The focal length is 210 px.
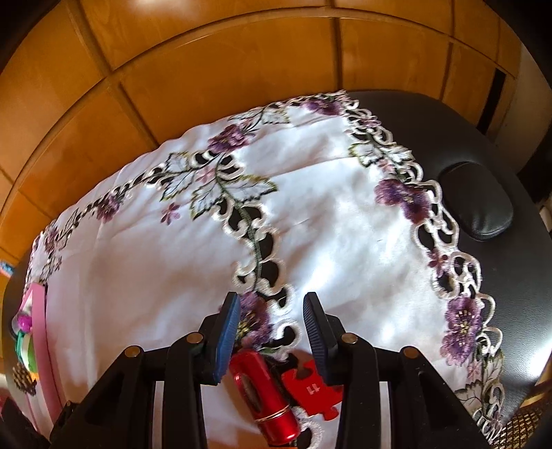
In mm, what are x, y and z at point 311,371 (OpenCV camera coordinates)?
(25, 83, 116)

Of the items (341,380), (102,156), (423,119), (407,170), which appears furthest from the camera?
(102,156)

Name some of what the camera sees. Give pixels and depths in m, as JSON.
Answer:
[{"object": "red toy", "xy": [264, 397], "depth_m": 0.105}]

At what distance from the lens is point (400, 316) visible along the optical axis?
0.434ft

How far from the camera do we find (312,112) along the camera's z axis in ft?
0.853

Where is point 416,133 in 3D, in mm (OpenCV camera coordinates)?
(204, -151, 218)

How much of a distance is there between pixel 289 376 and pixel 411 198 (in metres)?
0.190

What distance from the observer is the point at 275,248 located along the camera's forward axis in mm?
177

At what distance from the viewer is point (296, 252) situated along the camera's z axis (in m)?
0.170

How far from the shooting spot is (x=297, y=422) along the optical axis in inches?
3.97

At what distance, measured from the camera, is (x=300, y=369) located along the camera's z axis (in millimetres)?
119

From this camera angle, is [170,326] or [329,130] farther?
[329,130]

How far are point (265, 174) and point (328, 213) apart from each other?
0.081m

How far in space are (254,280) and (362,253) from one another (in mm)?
90

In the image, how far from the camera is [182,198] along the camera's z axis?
0.223m

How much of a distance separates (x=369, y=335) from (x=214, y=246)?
0.151 metres

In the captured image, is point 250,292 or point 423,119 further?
point 423,119

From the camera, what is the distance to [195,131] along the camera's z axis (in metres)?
0.283
